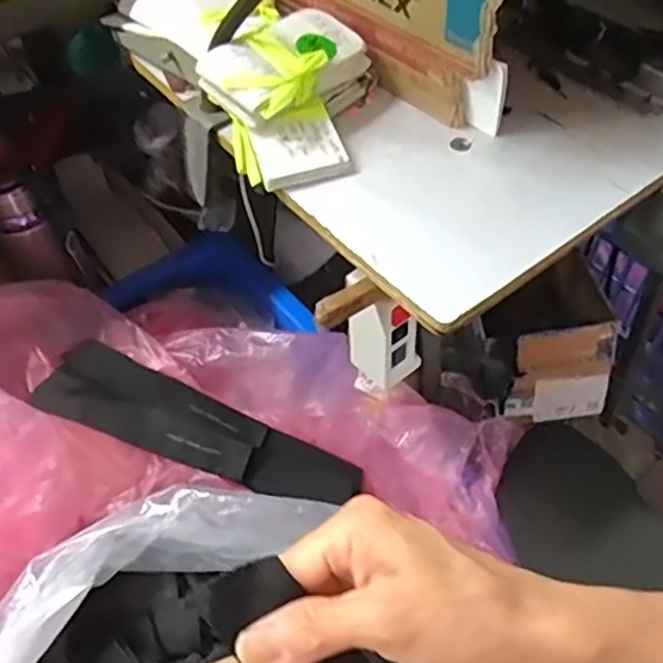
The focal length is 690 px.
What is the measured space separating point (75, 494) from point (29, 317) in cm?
17.5

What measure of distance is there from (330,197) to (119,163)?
64.5 centimetres

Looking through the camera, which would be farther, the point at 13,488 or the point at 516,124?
the point at 13,488

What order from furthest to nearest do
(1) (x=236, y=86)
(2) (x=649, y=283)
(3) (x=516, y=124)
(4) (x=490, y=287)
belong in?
(2) (x=649, y=283), (3) (x=516, y=124), (1) (x=236, y=86), (4) (x=490, y=287)

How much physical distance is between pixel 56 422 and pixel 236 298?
10.54 inches

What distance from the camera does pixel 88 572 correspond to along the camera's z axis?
54.0cm

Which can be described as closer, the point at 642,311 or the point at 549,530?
the point at 549,530

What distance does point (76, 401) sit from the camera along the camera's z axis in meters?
0.619

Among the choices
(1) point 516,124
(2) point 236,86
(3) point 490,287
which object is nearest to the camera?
(3) point 490,287

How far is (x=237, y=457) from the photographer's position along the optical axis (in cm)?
64.7

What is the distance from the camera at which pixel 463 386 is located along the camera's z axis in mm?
686

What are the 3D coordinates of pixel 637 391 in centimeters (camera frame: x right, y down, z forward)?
(48.9, 9.6, 109.6)

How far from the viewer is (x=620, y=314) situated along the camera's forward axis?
1040 mm

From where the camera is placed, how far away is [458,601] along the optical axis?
253 mm

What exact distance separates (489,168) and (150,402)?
0.370 meters

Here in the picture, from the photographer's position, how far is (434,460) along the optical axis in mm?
620

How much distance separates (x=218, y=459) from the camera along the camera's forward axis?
2.111 ft

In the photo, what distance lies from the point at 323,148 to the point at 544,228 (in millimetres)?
158

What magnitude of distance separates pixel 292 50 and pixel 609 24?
0.945 ft

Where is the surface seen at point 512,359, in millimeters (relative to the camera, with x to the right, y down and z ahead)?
(232, 36, 880)

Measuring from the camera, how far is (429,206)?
17.93 inches

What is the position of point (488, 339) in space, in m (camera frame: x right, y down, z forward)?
(0.197, 0.010, 0.861)
